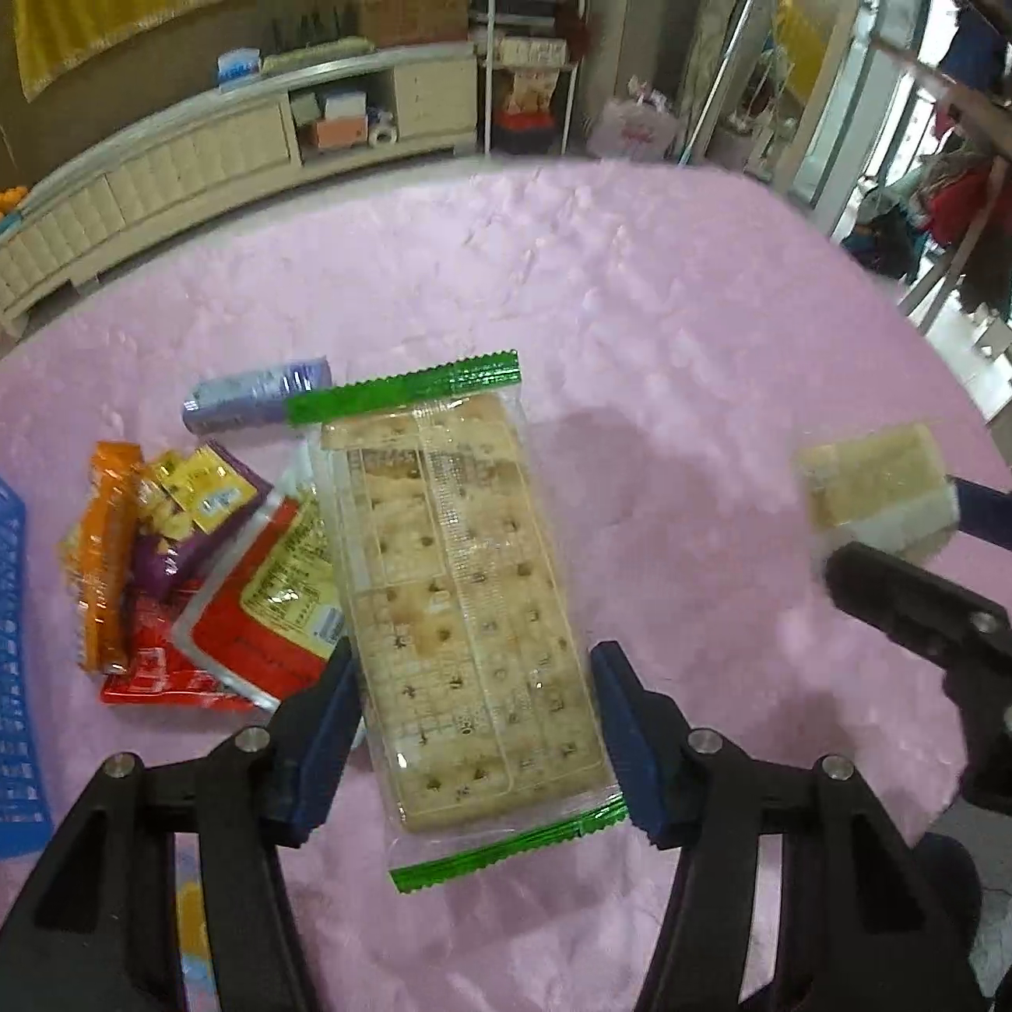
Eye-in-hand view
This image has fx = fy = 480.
Which side of the green-ended cracker pack, left or right from the camera's view, can a gripper come in from sideways with no risk of bumping the purple packet located at (254,392)? Answer: right
If I tell someone to run a cable straight from the camera to one object, which needs more cable, the green-ended cracker pack or the purple packet located at (254,392)? Answer: the purple packet
Counting sideways only, which of the green-ended cracker pack or the purple packet located at (254,392) sits farther from the right side of the frame? Answer: the purple packet
If this photo were turned upside down, which would then appear higher in it: the purple packet located at (254,392) or the green-ended cracker pack? Answer: the green-ended cracker pack
With y measured upward from the image's bottom edge, is the y of the purple packet located at (254,392) greater than the y of the green-ended cracker pack? Answer: yes
